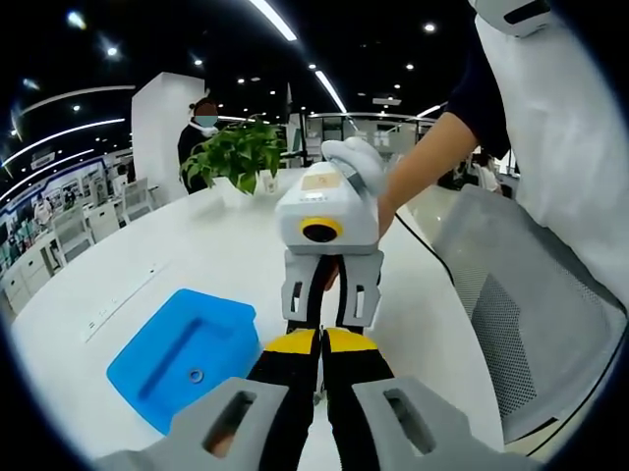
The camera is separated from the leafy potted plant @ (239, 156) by 0.606 m.
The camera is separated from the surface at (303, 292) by 0.167 m.
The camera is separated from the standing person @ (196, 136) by 1.082 m.
